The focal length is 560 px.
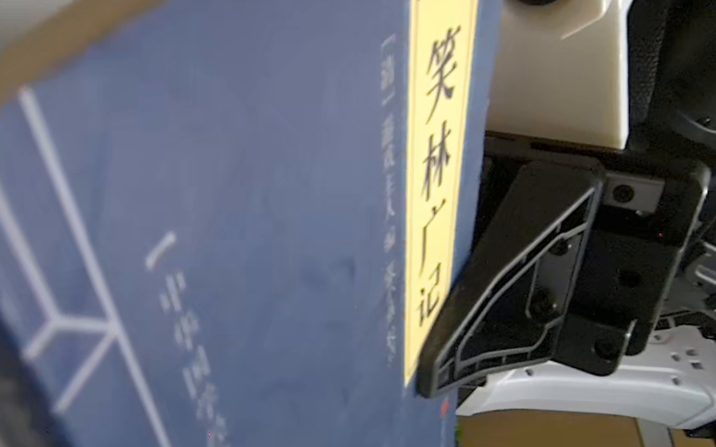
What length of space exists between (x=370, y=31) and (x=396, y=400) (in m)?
0.087

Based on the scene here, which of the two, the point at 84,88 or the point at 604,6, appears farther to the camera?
the point at 604,6

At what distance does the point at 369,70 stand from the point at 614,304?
0.167 metres

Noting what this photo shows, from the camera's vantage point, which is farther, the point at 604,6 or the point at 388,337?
the point at 604,6

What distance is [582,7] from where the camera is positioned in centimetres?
17.8

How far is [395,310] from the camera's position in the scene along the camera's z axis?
12.9cm

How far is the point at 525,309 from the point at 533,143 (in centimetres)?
5.2

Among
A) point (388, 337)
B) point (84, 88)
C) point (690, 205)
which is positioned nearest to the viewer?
point (84, 88)

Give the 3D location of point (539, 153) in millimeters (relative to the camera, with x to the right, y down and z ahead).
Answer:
(55, -19, 208)

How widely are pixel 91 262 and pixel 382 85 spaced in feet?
0.195

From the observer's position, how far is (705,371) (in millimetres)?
458

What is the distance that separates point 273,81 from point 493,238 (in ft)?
0.421

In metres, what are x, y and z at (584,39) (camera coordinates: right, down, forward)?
(0.060, -0.047, 0.191)

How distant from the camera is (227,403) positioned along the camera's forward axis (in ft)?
0.232

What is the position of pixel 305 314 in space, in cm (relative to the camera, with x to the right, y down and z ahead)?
(-0.9, 1.3, 8.7)

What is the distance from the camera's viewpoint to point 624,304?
22.4 centimetres

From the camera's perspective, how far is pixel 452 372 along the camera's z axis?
17.3cm

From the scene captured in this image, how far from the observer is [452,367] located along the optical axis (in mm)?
172

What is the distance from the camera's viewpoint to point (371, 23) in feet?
0.281

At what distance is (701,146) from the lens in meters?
0.261

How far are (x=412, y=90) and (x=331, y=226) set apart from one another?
31mm

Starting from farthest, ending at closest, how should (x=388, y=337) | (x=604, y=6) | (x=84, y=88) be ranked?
(x=604, y=6)
(x=388, y=337)
(x=84, y=88)
